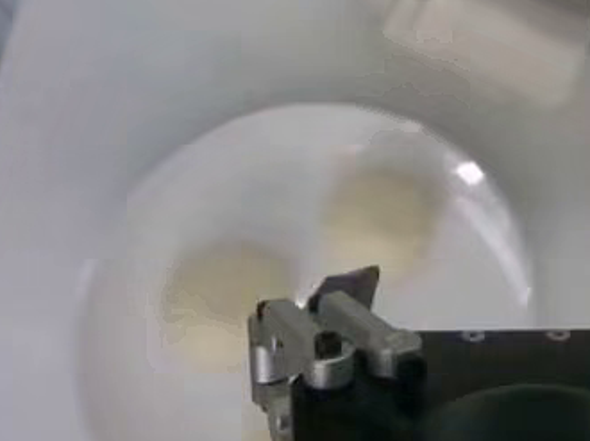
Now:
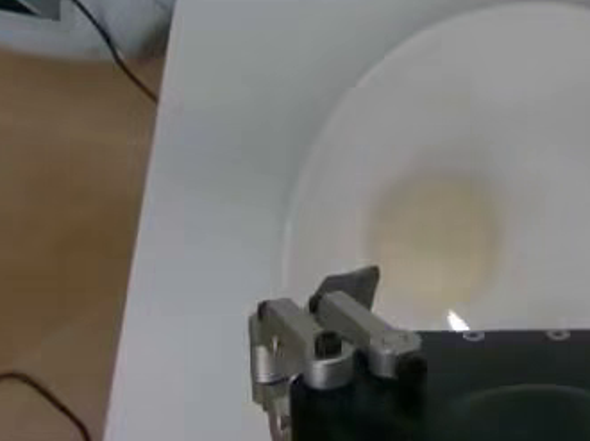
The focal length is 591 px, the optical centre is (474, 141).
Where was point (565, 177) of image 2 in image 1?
[359, 255]
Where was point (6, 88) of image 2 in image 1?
out of view
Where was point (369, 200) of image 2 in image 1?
[170, 266]
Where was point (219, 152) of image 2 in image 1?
[26, 212]
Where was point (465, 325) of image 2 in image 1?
hidden
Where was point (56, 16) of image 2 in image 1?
out of view
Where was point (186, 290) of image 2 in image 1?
out of view
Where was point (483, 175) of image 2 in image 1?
[283, 249]
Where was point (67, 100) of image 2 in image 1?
out of view
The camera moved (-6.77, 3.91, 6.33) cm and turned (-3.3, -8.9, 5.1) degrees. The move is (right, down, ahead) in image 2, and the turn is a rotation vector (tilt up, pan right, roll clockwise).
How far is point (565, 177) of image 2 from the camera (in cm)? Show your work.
Match in image 1: (359, 255)
Lens distortion: small
Without the rotation = (359, 255) rotated by (3.3, 8.9, -5.1) degrees = (462, 224)
Disparity in x = 462 - 565 = -103 px
Pixels from centre = 462 - 474 = -12 px
Depth = (focal length * move right - pixels from centre * move ahead) / disparity = (591 * (-6.77) - (-12) * 6.33) / (-103) = (-4001.07 - (-75.96)) / (-103) = -3925.11 / (-103) = 38.1 cm
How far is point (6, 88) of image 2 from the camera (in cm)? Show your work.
Match in image 1: out of view, so can't triangulate
Depth ~ 102.2 cm
